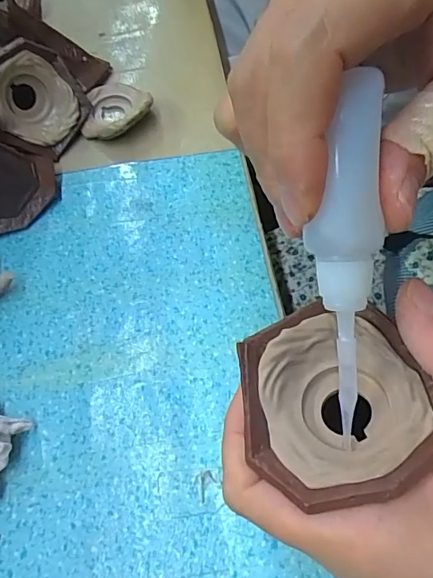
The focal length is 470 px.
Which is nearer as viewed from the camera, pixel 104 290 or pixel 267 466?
pixel 267 466

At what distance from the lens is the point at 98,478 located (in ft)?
0.71

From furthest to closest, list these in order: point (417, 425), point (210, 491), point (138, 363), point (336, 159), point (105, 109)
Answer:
point (105, 109) → point (138, 363) → point (210, 491) → point (417, 425) → point (336, 159)

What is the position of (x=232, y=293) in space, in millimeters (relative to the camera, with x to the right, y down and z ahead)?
(9, 3, 258)

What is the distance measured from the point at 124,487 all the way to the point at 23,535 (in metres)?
0.05

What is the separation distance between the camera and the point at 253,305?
0.25 metres

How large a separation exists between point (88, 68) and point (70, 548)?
0.29m

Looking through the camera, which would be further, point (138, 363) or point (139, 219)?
point (139, 219)

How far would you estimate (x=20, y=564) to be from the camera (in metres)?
0.20

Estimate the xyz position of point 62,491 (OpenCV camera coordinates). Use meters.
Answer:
(-0.071, 0.093, 0.216)

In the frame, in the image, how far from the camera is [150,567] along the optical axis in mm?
200

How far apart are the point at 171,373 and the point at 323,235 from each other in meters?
0.14

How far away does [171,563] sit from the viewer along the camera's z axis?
0.658ft

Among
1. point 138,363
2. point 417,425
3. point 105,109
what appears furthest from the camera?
point 105,109

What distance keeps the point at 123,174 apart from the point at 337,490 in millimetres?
230

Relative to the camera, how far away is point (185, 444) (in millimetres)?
222

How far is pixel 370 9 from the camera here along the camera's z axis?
104 mm

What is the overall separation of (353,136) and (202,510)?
17.0 cm

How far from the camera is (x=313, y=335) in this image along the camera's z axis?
155mm

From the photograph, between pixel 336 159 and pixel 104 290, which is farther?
pixel 104 290

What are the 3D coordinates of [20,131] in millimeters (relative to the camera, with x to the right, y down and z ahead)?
(-123, -99, 292)

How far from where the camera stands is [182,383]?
0.773 ft

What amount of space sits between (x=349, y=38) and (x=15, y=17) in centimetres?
26.2
